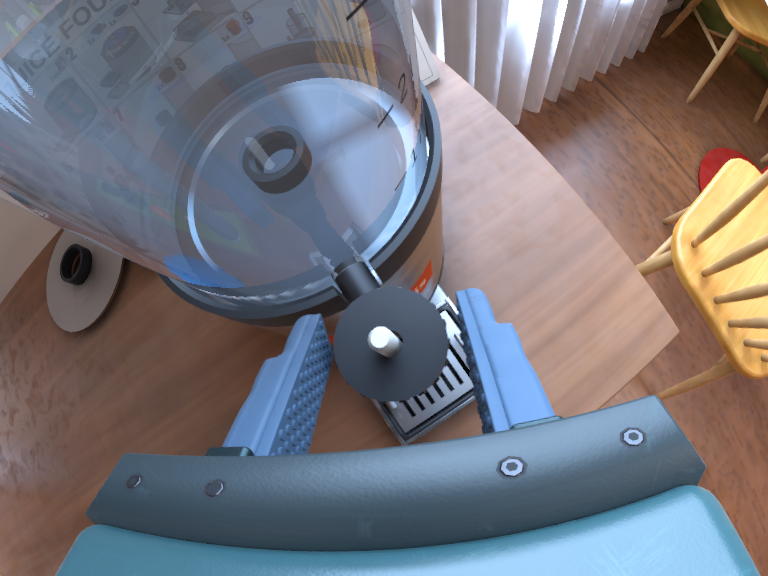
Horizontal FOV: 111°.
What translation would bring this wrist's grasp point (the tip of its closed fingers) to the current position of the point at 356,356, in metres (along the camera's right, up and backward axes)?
(-0.013, -0.010, 0.013)

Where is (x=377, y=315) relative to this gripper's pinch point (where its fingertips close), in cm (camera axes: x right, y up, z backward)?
(-0.5, 0.4, 1.1)

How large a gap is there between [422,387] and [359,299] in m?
0.039

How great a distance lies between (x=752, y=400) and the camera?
2.829ft

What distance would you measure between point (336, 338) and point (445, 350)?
3.9 centimetres

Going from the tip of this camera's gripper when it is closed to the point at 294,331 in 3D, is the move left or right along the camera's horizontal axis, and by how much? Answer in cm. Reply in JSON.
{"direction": "left", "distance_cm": 3.5}

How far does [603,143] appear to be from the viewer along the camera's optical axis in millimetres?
1143

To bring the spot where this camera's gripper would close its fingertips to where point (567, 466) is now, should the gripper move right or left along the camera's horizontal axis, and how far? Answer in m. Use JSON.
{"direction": "right", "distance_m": 0.024}

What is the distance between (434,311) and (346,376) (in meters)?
0.039

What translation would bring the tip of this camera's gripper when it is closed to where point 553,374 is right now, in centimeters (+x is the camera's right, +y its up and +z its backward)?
(15.7, -6.7, -19.2)

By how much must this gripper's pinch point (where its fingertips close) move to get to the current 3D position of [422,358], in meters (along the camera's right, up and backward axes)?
(0.010, -0.010, 0.017)

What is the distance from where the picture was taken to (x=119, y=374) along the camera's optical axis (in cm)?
41.3

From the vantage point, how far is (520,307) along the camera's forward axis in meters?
0.364

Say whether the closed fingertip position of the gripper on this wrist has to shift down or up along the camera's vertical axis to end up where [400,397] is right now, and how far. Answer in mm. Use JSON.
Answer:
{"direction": "down", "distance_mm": 24}

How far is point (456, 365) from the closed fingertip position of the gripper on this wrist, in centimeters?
19.9

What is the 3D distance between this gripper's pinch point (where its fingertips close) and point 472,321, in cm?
3.9

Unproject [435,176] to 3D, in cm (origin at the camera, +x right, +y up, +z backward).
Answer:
(2.6, 5.6, -19.4)

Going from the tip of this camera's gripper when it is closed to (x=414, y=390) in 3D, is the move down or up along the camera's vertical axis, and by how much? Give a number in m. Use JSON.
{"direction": "down", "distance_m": 0.021}

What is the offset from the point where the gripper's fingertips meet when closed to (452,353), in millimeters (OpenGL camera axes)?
(59, -45, -202)

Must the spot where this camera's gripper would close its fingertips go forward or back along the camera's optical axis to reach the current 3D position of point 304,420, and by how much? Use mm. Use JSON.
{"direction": "back", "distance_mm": 40}
